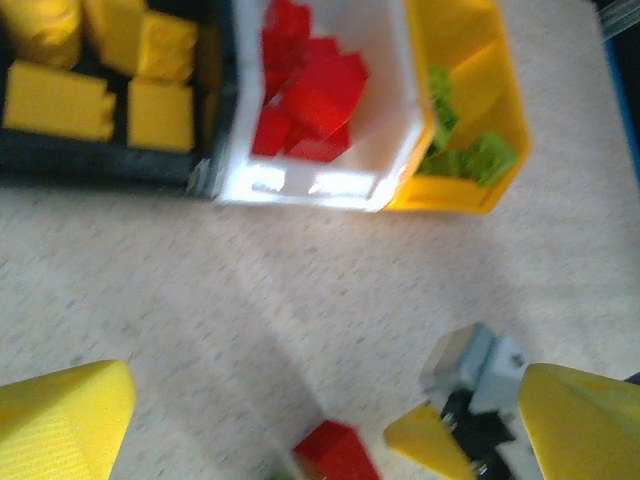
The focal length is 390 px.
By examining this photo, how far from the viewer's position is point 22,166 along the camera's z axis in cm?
17.3

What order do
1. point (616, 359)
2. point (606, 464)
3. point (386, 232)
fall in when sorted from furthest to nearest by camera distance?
1. point (616, 359)
2. point (386, 232)
3. point (606, 464)

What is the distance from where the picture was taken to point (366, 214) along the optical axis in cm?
31.3

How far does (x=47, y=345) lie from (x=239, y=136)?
0.14 m

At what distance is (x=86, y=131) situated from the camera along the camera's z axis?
191mm

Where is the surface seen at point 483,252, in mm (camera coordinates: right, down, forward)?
(158, 13, 375)

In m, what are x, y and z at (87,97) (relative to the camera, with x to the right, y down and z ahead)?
(-0.117, -0.072, 0.195)

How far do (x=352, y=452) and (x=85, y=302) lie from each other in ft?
0.56

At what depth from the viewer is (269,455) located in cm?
23.5

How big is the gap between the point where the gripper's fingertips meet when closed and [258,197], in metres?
0.16

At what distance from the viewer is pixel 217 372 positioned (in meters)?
0.23

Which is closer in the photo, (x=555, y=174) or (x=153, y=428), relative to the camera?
(x=153, y=428)

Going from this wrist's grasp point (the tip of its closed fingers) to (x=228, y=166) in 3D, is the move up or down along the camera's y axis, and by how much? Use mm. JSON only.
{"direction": "up", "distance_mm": 74}

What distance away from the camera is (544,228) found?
43.7cm

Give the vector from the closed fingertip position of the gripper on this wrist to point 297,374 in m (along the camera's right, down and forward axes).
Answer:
(-0.016, 0.054, 0.162)

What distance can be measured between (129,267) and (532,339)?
1.209 feet

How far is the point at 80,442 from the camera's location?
75 millimetres

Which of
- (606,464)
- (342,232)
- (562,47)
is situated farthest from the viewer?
(562,47)

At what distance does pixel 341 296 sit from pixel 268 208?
0.271 ft

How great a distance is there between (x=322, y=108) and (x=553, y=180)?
0.36 metres

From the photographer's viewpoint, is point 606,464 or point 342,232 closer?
point 606,464

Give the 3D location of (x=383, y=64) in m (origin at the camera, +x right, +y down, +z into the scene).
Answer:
(0.044, -0.121, 0.268)

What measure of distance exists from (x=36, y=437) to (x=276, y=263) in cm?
20.2

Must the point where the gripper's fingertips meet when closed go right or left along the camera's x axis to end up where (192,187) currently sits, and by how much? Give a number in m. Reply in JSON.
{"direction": "left", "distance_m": 0.070}

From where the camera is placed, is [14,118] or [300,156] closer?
[14,118]

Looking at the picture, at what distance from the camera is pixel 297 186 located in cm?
24.1

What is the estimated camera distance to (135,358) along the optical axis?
211 mm
